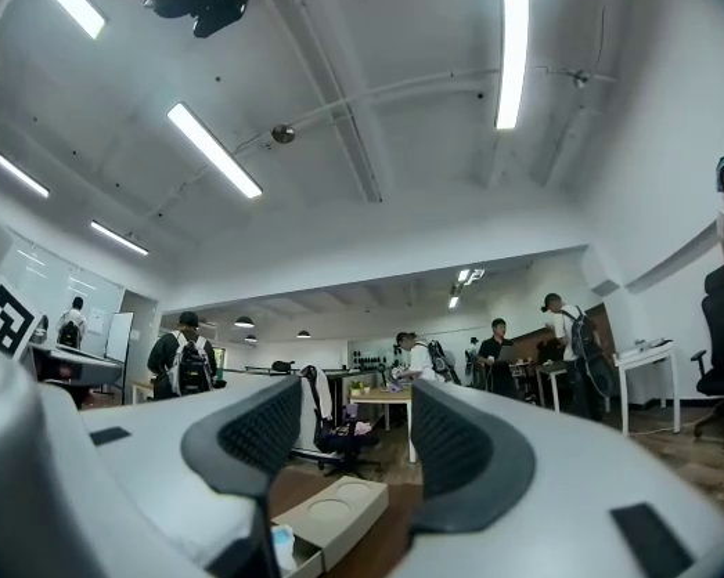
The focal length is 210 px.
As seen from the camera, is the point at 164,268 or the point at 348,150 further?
the point at 164,268

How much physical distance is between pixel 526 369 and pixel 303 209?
5.802 metres

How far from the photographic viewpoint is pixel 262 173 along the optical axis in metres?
2.563

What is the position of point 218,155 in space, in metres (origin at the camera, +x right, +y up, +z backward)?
(-1.319, 1.215, -1.457)

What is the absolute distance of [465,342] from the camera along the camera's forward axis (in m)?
5.050

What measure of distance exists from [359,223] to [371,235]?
1.023 feet

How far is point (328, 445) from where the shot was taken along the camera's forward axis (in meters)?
1.640

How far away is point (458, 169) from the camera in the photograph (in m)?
2.508

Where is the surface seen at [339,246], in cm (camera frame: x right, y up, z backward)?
(-31.9, 60.8, -294.1)

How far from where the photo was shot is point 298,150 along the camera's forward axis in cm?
225.9

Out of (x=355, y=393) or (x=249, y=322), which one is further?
(x=249, y=322)

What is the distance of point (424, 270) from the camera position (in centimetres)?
247.0

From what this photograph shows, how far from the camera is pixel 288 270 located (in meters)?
3.096

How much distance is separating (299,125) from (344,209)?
141.3 centimetres

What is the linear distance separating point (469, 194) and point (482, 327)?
3.726 meters

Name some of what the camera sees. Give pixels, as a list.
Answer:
- box [338,513]

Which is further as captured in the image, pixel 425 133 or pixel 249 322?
pixel 249 322

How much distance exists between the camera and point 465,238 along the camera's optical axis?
242.4 centimetres
